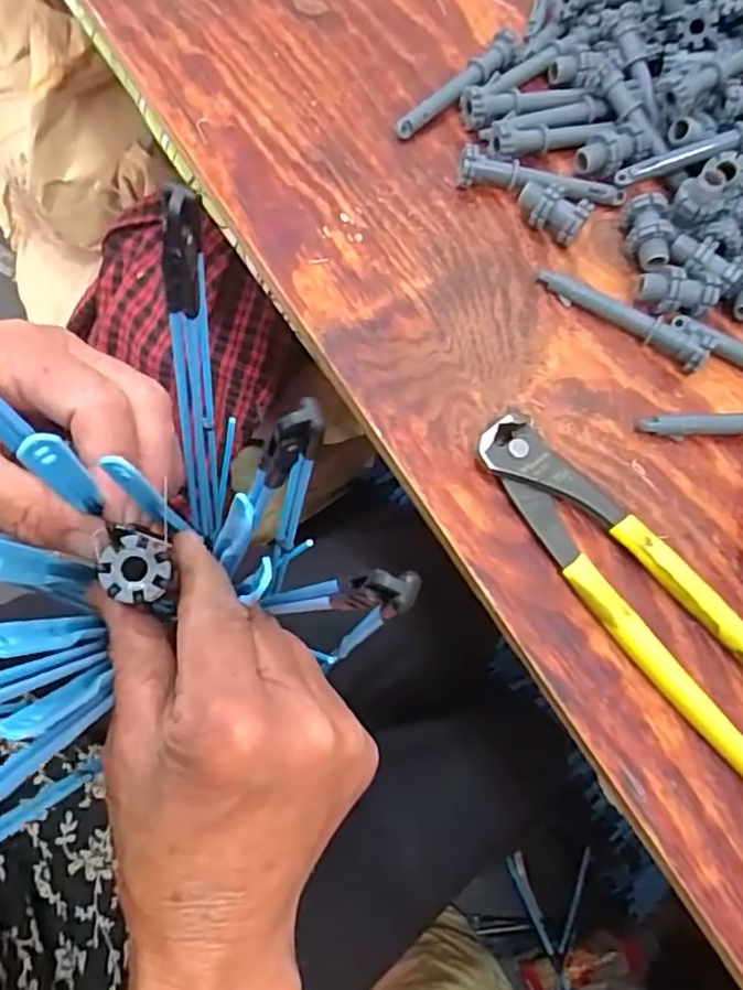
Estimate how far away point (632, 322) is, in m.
0.35
